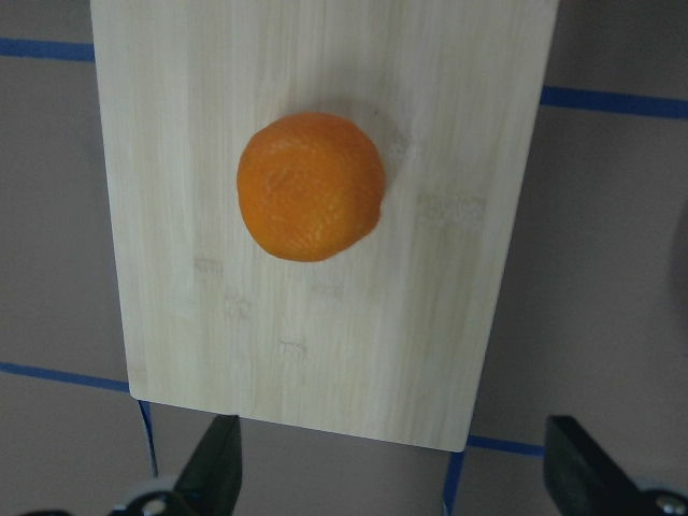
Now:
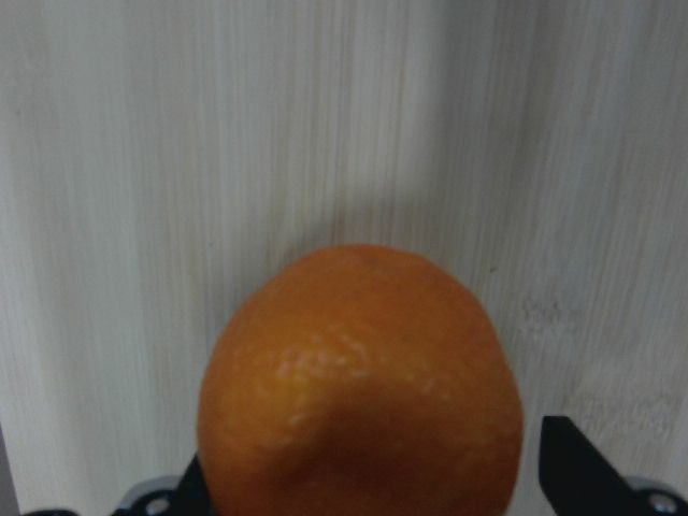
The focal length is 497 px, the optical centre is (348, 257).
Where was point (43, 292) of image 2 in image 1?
[164, 131]
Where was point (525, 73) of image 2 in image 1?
out of view
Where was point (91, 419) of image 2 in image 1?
[187, 220]
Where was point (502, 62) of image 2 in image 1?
out of view
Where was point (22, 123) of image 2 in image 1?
[159, 18]
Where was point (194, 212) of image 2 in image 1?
[257, 80]
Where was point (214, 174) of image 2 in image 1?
[271, 55]
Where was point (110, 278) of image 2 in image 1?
[204, 123]
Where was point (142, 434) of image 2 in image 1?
[218, 232]
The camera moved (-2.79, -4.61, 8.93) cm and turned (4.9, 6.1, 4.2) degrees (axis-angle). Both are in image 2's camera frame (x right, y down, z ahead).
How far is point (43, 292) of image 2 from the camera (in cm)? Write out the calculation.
In image 1: (164, 131)
Lens distortion: small
With the camera's turn undone = (164, 131) rotated by (-4.9, -6.1, -4.2) degrees = (97, 187)
Disparity in y = 187 - 292 = -105 px
Pixels from centre = 187 - 257 = -70 px
Depth = (focal length * move down - pixels from centre * move ahead) / disparity = (497 * (-4.61) - (-70) * 8.93) / (-105) = (-2291.17 - (-625.1)) / (-105) = -1666.07 / (-105) = 15.9 cm
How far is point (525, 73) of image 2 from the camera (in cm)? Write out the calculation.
In image 1: out of view, so can't triangulate
Estimated depth ~ 13.3 cm
